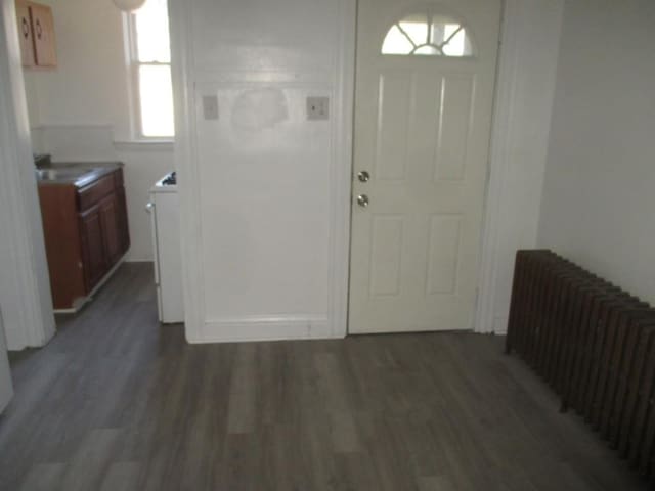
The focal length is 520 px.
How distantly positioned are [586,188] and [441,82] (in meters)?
1.03

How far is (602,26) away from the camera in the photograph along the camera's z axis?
2.65 m

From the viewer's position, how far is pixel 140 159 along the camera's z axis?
187 inches

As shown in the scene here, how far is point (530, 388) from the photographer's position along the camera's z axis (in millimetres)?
2852

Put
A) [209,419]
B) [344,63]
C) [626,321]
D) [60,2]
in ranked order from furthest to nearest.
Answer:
[60,2] → [344,63] → [209,419] → [626,321]

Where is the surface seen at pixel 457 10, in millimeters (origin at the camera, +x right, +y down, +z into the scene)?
(759, -1366, 3000)

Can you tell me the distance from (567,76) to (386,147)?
1112mm

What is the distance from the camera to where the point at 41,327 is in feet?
10.6

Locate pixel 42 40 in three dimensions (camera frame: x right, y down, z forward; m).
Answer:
(-2.17, -1.56, 3.92)

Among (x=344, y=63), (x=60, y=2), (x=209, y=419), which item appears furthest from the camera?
(x=60, y=2)

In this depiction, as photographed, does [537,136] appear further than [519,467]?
Yes

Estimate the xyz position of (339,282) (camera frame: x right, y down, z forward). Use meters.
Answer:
(0.08, 0.24, 3.32)

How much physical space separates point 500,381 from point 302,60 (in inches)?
84.7

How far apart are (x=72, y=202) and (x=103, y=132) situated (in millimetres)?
1239

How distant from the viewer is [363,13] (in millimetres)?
2955

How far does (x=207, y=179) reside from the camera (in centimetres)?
309

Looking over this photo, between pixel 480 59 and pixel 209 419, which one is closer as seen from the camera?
pixel 209 419

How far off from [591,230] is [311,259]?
5.28 ft

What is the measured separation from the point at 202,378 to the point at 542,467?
1.78m

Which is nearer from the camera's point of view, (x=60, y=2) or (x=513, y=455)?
(x=513, y=455)

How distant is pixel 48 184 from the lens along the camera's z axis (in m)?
3.60

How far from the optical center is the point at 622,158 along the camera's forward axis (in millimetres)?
2492

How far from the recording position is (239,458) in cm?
226
